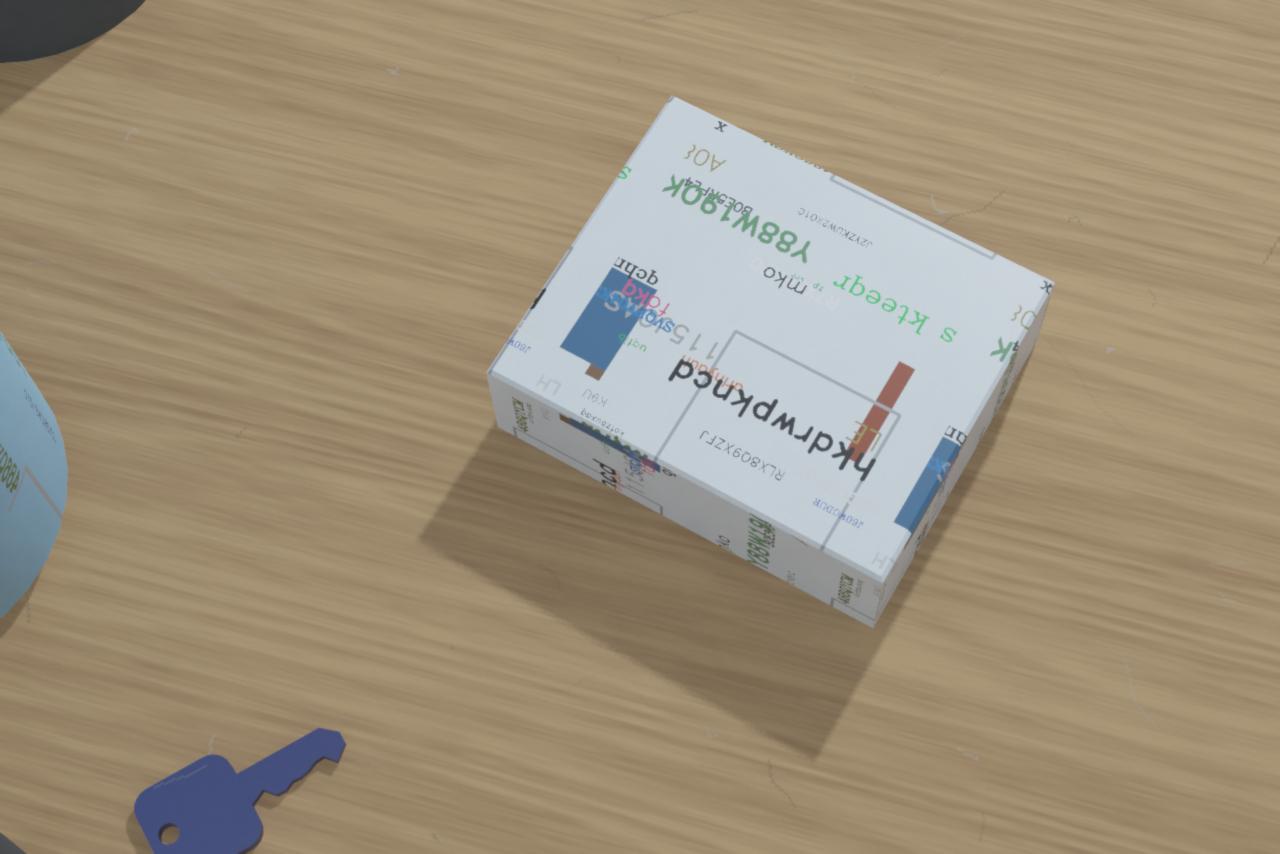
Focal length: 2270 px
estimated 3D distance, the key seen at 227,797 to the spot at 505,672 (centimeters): 6
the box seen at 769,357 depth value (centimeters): 43
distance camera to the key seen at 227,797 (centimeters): 43
